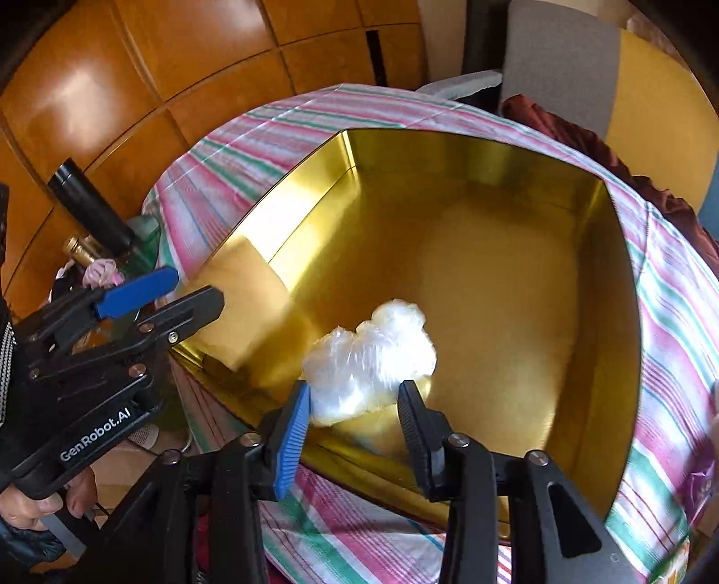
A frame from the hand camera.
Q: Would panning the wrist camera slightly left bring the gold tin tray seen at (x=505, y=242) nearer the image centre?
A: no
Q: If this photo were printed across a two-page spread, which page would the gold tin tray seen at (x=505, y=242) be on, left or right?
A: right
